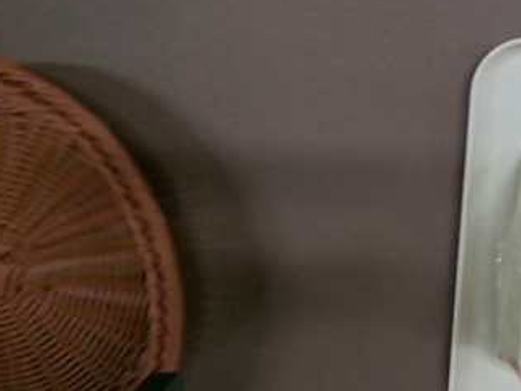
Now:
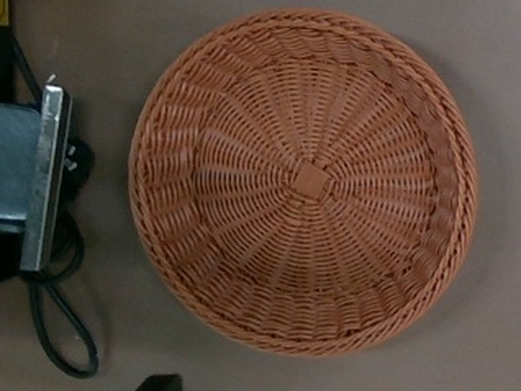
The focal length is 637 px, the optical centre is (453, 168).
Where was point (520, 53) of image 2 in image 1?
[246, 76]
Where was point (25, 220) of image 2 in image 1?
out of view
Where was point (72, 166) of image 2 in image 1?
out of view
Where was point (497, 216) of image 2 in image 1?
[249, 300]
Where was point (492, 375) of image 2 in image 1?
out of view
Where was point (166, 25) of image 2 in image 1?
out of view
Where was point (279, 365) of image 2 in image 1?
out of view
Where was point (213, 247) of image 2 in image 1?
out of view
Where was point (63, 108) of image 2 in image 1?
out of view
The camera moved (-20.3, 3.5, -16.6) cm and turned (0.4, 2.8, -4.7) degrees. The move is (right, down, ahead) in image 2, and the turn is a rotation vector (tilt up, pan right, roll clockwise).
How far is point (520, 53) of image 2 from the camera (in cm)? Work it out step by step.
Same point in image 1: (246, 76)
Lens distortion: small
Corrected for the turn = (246, 76) rotated by (-0.4, -2.8, 4.7) degrees = (220, 61)
Disparity in x = 220 − 520 = -300 px
Pixels from centre = 220 − 453 = -233 px
Depth = (focal length × move right − pixels from centre × move ahead) ÷ disparity = (637 × (-20.3) − (-233) × (-16.6)) ÷ (-300) = (-12931.1 − 3867.8) ÷ (-300) = -16798.9 ÷ (-300) = 56.0 cm
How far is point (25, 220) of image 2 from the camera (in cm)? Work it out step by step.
Same point in image 1: out of view, so can't triangulate
Depth by eye ≈ 53.6 cm
